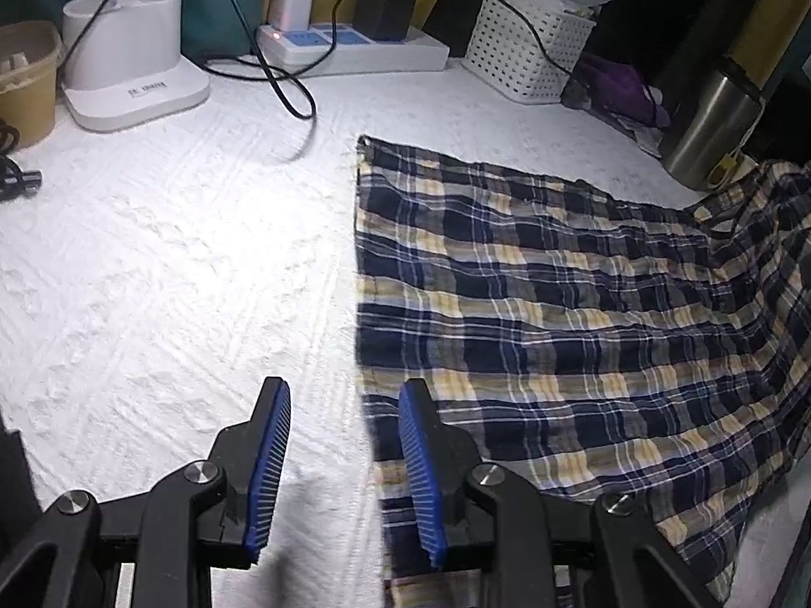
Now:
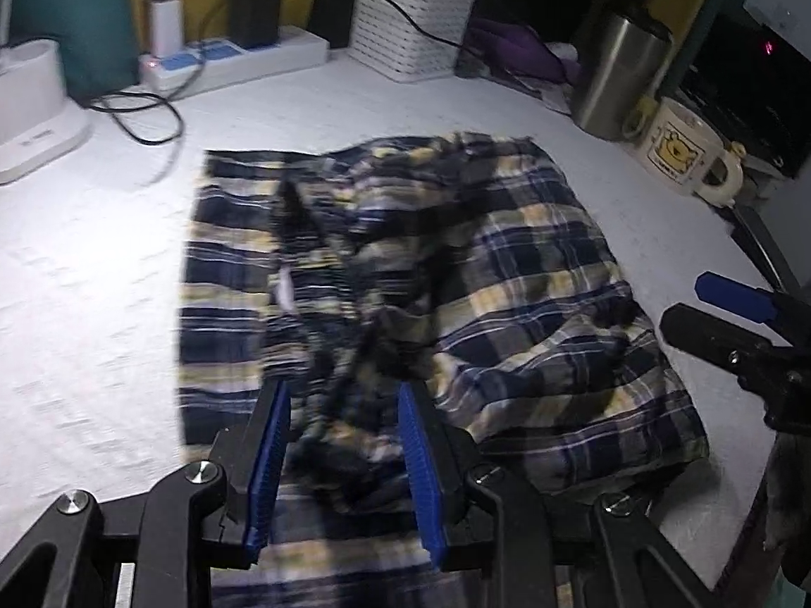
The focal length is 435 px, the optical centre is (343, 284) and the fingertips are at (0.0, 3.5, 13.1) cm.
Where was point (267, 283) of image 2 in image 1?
[446, 287]
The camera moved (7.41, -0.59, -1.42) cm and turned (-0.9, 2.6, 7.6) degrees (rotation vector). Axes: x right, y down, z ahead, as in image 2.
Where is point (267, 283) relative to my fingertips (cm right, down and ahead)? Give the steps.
In image 1: (446, 287)
Lens distortion: small
With the camera's turn undone = (446, 287) rotated by (0.9, -2.6, -7.6) degrees = (424, 268)
Shift in x = 424 − 267 = 157 px
Pixels from centre = 424 − 343 = 81 px
Depth = (focal length × move right − pixels from centre × move ahead) ÷ shift = (435 × 7.41 − 81 × (-1.42)) ÷ 157 = (3223.35 − (-115.02)) ÷ 157 = 3338.37 ÷ 157 = 21.3 cm
Right of the camera = (x − centre x) × depth ÷ focal length = (267 − 343) × 21.3 ÷ 435 = -3.7 cm
Down from the camera = (y − centre y) × depth ÷ focal length = (283 − 284) × 21.3 ÷ 435 = 0.0 cm
From the fingertips = (right, down, depth) − fingertips = (-3.7, 0.0, 21.3) − (0.0, 3.5, 13.1) = (-3.7, -3.5, 8.2) cm
Between the fingers? no
